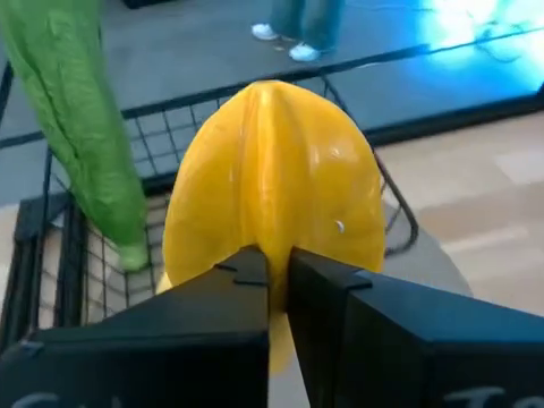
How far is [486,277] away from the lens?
0.374m

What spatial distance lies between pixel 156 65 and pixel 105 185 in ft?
6.269

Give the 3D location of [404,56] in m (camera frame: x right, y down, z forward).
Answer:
(0.652, -0.738, 1.890)

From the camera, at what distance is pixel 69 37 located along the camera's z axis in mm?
273

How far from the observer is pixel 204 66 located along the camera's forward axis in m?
1.972

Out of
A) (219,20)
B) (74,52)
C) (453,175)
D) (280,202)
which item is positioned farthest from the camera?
(219,20)

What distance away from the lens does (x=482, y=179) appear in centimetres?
43.9

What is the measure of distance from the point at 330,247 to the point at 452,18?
92.86 inches

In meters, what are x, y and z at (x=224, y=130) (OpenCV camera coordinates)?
(-0.015, -0.022, 0.112)

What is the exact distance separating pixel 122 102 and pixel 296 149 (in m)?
1.988

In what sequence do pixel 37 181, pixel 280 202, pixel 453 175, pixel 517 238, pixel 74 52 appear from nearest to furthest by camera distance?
pixel 280 202 < pixel 74 52 < pixel 517 238 < pixel 453 175 < pixel 37 181

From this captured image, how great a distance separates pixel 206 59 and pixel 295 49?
485 mm

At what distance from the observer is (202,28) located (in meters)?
2.175

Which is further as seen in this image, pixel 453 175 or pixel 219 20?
pixel 219 20

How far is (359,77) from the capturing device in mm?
1835

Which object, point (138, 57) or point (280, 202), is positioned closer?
point (280, 202)

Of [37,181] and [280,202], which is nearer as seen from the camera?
[280,202]

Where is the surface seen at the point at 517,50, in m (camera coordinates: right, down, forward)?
(1.173, -0.739, 1.863)

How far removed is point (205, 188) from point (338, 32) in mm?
2030

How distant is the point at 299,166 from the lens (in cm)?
10.9

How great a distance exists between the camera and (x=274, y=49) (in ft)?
6.603

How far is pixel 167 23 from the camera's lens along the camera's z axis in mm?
2248

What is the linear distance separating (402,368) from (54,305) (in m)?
0.408
